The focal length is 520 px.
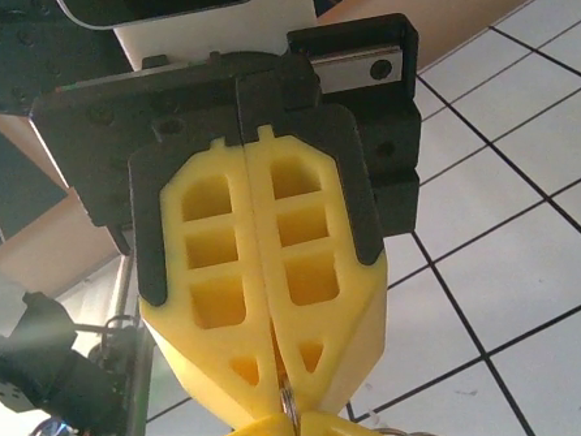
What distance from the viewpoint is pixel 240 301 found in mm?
106

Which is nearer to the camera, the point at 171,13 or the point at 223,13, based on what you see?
the point at 171,13

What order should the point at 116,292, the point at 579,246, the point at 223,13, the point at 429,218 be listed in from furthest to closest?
1. the point at 116,292
2. the point at 429,218
3. the point at 579,246
4. the point at 223,13

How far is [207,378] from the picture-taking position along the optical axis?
0.313ft

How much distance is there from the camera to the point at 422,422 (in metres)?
0.320

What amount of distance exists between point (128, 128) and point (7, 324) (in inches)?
14.67

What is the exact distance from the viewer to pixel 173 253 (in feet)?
0.346

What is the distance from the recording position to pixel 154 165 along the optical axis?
0.115 meters

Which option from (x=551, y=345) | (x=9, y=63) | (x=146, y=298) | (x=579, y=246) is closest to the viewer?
(x=146, y=298)

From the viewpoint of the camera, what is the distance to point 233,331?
99mm

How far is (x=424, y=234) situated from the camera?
1.446ft

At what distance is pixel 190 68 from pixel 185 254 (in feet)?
0.172

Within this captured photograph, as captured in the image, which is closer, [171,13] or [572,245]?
[171,13]

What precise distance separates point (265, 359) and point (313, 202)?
0.112 ft

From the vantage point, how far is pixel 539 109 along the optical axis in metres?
0.471

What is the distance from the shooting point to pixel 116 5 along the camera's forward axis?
106 millimetres

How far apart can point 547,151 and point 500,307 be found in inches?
6.19

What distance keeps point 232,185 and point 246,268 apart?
0.019 m

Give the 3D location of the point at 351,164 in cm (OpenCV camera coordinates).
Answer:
(1.3, -1.1, 11.3)

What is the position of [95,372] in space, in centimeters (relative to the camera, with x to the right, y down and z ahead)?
(-19.1, 15.2, 49.5)

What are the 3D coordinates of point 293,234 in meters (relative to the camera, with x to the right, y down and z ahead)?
(0.001, 0.004, 0.111)

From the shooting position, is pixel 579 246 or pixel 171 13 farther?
pixel 579 246

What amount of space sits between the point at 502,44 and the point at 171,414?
52.3 cm
